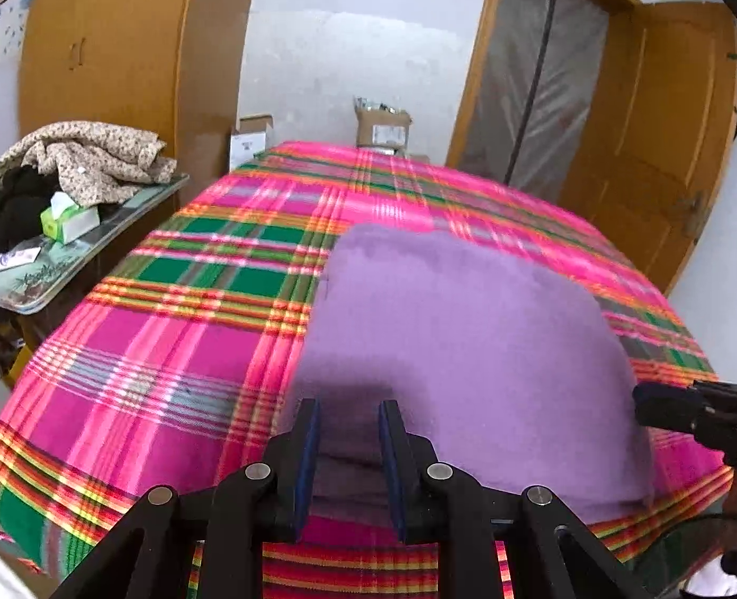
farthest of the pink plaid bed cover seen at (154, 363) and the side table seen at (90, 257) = The side table
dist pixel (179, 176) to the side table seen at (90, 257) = 40.6 cm
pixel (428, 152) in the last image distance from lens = 134.8 cm
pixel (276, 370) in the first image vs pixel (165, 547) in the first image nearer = Pixel (165, 547) in the first image
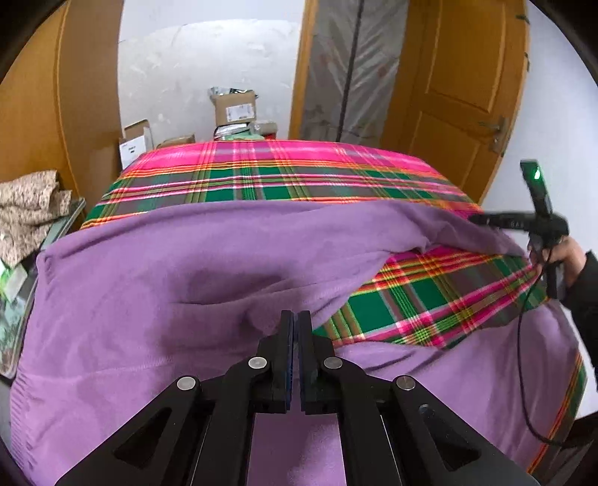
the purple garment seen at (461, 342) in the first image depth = 16.5 cm
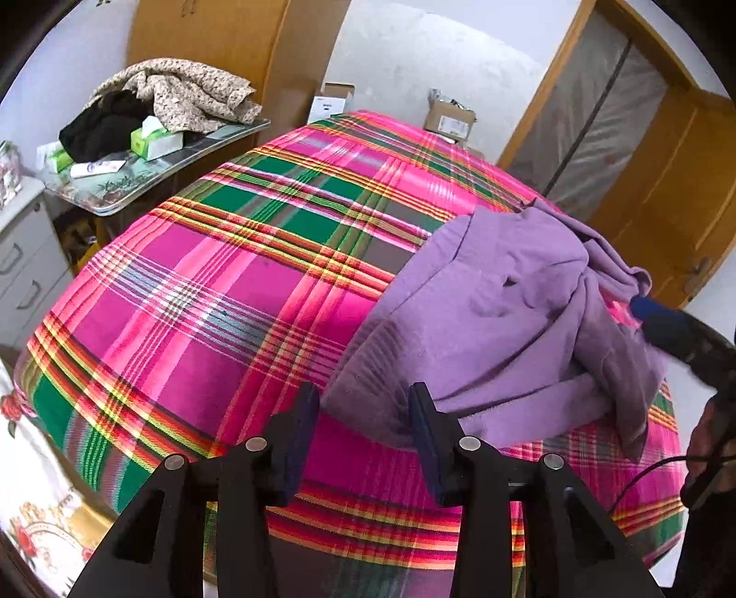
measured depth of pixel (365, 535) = 9.7 cm
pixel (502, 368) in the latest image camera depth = 16.6 cm
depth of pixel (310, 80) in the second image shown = 117.4 cm
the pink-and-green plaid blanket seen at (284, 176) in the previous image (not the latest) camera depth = 34.9 cm
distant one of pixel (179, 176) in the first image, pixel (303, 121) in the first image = Pixel (303, 121) in the first image
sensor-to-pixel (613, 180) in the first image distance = 119.3 cm
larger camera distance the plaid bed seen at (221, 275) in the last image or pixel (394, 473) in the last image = The plaid bed seen at (221, 275) in the last image
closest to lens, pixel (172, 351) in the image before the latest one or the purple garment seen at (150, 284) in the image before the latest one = Pixel (172, 351) in the image before the latest one
